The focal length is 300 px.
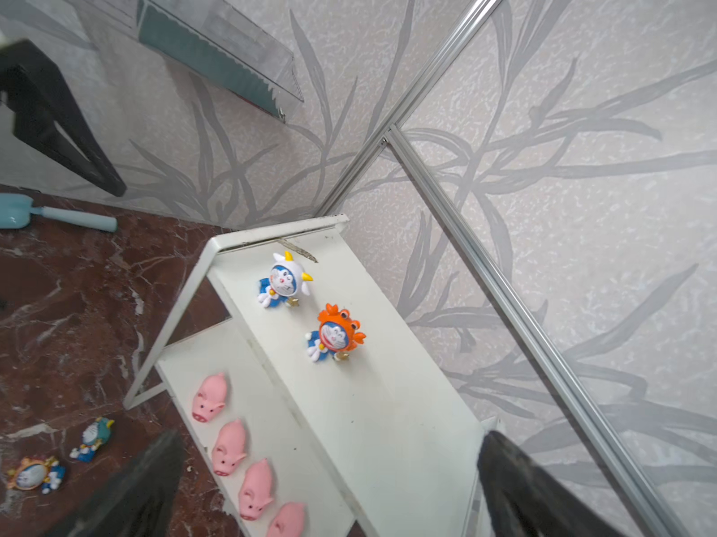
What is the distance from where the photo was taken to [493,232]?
2.041ft

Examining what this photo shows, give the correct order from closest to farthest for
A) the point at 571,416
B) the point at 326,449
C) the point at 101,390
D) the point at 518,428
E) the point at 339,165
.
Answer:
the point at 326,449, the point at 101,390, the point at 571,416, the point at 518,428, the point at 339,165

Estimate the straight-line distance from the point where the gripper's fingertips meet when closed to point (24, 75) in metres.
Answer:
0.247

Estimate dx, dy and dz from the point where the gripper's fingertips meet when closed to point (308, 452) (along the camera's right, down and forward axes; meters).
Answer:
(-0.056, 0.172, 0.291)

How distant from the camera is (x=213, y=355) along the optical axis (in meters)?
0.370

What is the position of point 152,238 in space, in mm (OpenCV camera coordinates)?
(-430, -59, 585)

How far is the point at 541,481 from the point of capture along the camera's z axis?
0.075 meters

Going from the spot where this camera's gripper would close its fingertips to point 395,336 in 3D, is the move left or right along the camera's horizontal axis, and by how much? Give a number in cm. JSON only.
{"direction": "right", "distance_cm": 5.2}

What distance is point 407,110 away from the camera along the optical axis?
29.59 inches

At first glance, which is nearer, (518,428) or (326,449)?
(326,449)

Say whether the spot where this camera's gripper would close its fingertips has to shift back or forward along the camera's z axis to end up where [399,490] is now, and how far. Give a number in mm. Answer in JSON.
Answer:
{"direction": "forward", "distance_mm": 143}

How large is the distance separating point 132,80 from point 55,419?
1.665ft

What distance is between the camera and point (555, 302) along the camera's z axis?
549 millimetres

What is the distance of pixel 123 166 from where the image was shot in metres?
0.582

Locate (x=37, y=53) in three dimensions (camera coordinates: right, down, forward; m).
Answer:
(-0.190, -0.120, 0.160)

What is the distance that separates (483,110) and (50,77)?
682 millimetres

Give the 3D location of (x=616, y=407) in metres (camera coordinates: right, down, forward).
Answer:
(0.378, 0.193, 0.491)

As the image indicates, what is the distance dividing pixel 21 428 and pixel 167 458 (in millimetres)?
454

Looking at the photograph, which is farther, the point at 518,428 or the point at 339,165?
the point at 339,165

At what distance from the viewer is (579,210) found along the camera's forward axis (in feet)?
1.768

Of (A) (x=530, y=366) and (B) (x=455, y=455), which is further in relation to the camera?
(A) (x=530, y=366)

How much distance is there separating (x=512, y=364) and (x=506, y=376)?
2.5 cm

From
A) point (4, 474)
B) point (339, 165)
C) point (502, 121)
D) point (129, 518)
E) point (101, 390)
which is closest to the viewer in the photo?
point (129, 518)

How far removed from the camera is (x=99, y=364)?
41.1 centimetres

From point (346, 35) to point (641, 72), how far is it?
0.478 metres

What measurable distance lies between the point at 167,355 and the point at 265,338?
186 mm

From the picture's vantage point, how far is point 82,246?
1.590 feet
